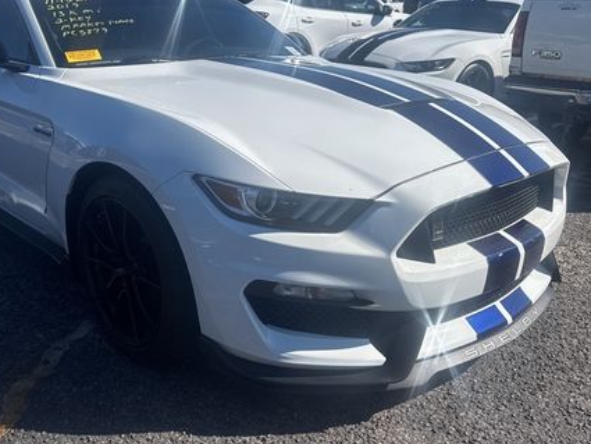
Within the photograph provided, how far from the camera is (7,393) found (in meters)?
2.54

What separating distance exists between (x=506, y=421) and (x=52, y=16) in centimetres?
279

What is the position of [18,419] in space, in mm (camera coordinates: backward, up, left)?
(-2401, -705, 988)

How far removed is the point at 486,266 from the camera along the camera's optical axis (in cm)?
241

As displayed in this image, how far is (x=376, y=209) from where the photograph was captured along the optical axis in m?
2.20

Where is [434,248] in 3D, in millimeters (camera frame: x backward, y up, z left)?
(-2354, -88, -469)

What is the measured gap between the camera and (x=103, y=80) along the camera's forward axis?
121 inches

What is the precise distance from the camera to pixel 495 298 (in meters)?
2.58

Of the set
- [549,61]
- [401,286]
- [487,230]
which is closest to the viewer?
[401,286]

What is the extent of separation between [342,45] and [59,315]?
548cm

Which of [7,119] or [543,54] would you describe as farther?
[543,54]

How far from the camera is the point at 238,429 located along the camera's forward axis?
95.9 inches

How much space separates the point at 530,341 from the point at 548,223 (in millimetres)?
597

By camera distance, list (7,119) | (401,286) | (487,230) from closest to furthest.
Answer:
(401,286) → (487,230) → (7,119)

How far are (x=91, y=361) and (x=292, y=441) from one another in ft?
3.09

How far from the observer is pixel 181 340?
96.9 inches

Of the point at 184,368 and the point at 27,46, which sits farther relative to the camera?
the point at 27,46

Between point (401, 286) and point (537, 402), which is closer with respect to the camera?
point (401, 286)

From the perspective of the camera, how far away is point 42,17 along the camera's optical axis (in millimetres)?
3346

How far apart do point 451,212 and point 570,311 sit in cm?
138

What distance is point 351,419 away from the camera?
2.53 meters

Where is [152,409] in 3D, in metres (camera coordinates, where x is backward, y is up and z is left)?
(-2.50, -0.69, 0.53)

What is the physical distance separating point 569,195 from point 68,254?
3.83m
